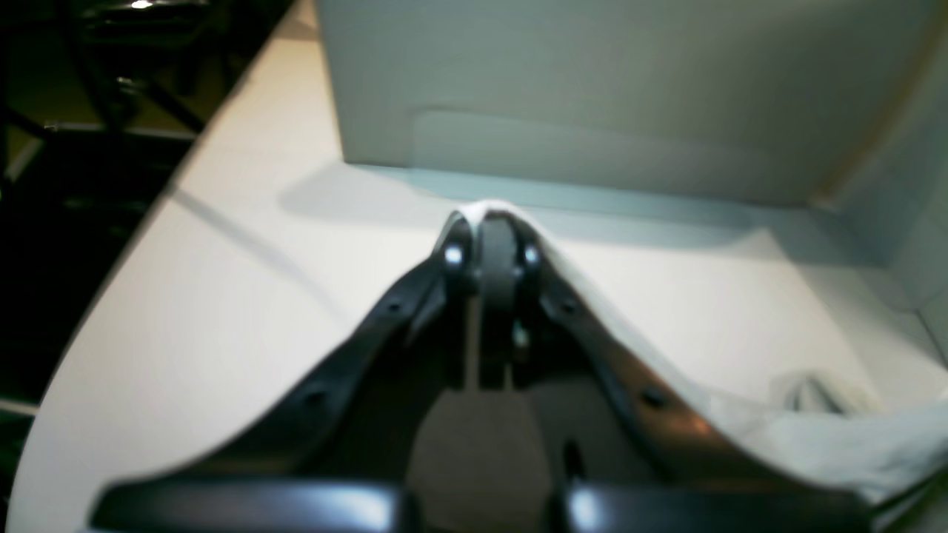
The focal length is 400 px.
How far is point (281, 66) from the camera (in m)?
0.750
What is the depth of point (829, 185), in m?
0.631
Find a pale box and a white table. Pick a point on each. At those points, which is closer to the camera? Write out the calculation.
Pale box: pixel (593, 96), depth ≈ 51.9 cm
White table: pixel (223, 312), depth ≈ 41.5 cm
Depths: 41.5 < 51.9
Closer to the camera: white table
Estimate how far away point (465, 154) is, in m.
0.574
